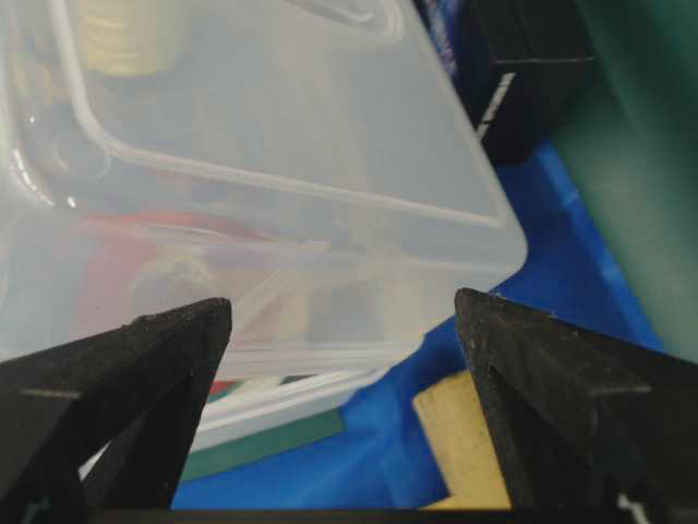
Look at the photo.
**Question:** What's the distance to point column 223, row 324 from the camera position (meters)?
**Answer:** 0.157 m.

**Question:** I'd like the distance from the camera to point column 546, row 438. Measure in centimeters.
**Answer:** Maybe 12.3 cm.

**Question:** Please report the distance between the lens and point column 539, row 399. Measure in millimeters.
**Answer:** That's 107 mm.

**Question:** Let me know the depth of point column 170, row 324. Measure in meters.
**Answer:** Its depth is about 0.123 m.

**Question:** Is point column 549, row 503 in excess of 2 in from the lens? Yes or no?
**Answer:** yes

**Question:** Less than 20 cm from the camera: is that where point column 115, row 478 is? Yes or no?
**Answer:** yes

